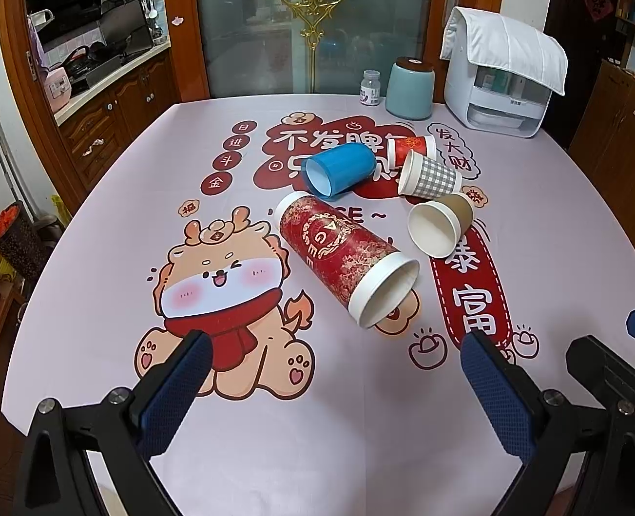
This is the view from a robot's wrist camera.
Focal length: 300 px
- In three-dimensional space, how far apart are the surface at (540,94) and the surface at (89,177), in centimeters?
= 181.7
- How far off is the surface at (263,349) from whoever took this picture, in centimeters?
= 30.5
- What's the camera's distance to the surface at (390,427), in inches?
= 9.9
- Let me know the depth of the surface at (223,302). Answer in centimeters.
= 34.0
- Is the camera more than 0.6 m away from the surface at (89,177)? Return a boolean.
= True
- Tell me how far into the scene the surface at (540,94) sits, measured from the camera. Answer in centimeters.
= 49.9
